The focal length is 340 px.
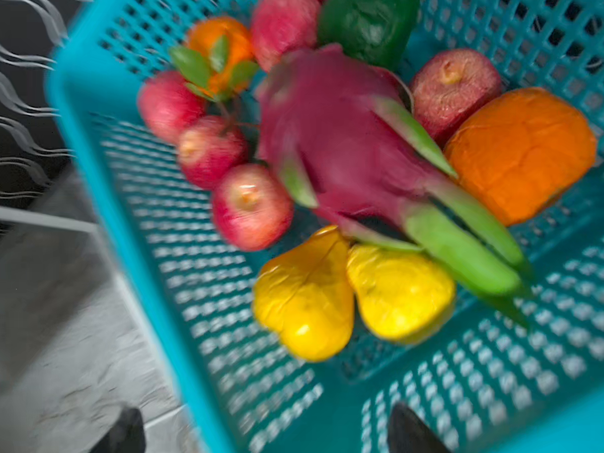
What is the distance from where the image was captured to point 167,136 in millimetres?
268

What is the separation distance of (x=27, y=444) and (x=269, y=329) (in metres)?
0.346

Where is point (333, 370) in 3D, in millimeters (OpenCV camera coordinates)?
(21, 97, 243)

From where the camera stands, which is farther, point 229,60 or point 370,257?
point 229,60

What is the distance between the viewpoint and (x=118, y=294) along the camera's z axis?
32.5cm

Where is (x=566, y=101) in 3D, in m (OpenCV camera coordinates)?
(0.135, -0.060, 0.191)

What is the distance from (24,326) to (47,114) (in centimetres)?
23.3

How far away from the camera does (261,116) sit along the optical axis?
8.09 inches

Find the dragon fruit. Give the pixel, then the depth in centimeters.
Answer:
(340, 146), 18.2 centimeters

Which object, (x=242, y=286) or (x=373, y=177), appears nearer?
(x=373, y=177)

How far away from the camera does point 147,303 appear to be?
182 millimetres

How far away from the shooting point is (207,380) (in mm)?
172

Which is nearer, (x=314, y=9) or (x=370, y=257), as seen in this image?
(x=370, y=257)

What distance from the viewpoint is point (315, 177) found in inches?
7.44

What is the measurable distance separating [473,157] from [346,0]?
12.4 centimetres

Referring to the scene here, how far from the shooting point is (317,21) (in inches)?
9.41

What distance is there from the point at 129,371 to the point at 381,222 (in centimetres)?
27.1

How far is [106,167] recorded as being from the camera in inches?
8.63
